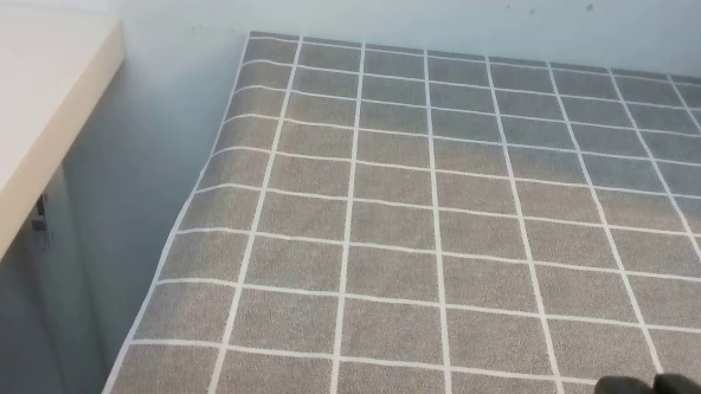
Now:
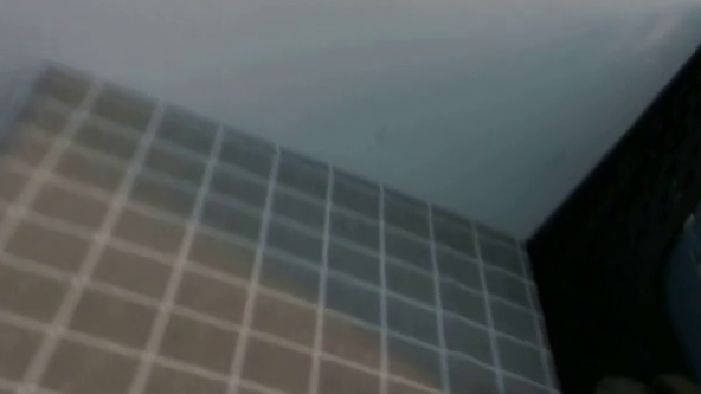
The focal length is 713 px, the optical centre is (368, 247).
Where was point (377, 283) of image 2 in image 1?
[641, 154]
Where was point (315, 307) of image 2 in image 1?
[584, 186]
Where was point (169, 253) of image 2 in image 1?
[419, 165]
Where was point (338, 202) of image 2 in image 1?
[567, 92]
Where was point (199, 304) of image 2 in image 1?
[468, 202]
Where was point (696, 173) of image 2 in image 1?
out of view
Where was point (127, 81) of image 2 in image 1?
[326, 32]
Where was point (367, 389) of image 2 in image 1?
[678, 251]
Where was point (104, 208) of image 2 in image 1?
[346, 139]
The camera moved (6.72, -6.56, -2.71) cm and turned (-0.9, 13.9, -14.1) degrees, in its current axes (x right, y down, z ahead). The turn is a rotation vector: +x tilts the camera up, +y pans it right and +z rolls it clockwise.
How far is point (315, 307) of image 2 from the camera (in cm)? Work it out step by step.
In image 1: (584, 186)
Lens distortion: small
With the camera's turn undone = (584, 186) rotated by (0.9, -13.9, 14.1) degrees = (416, 209)
Shift in x = 416 − 315 = 101 px
Pixels from centre = 416 − 368 = 48 px
Depth = (focal length × move right − pixels from centre × move ahead) / shift = (713 × 6.72 − 48 × (-2.71)) / 101 = (4791.36 − (-130.08)) / 101 = 4921.44 / 101 = 48.7 cm
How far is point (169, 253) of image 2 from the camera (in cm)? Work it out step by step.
In image 1: (419, 165)
Lens distortion: small
With the camera's turn undone = (419, 165) rotated by (0.9, -13.9, 14.1) degrees = (267, 147)
Shift in y = 147 − 253 = -106 px
Pixels from centre = 147 − 247 = -100 px
Depth = (focal length × move down − pixels from centre × move ahead) / shift = (713 × (-6.56) − (-100) × (-2.71)) / (-106) = (-4677.28 − 271) / (-106) = -4948.28 / (-106) = 46.7 cm
